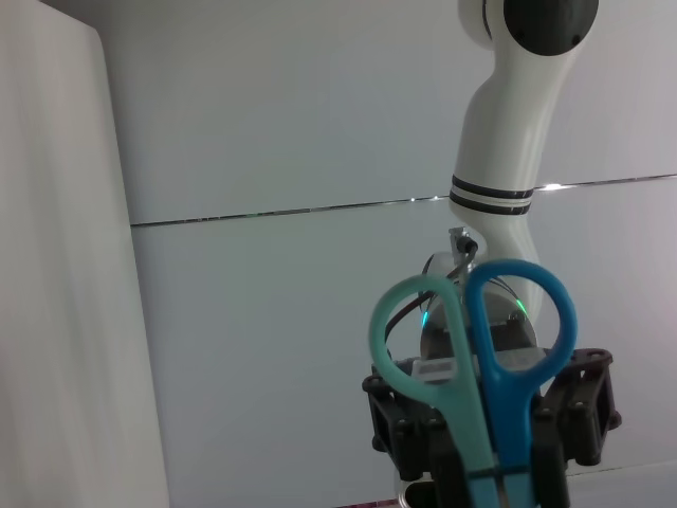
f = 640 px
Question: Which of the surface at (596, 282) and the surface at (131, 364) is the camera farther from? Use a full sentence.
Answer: Of the pair the surface at (596, 282) and the surface at (131, 364), the one farther out is the surface at (596, 282).

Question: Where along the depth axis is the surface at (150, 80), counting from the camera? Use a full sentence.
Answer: The camera is separated from the surface at (150, 80) by 72.0 cm.

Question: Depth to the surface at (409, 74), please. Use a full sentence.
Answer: The estimated depth of the surface at (409, 74) from the camera is 75.3 cm.

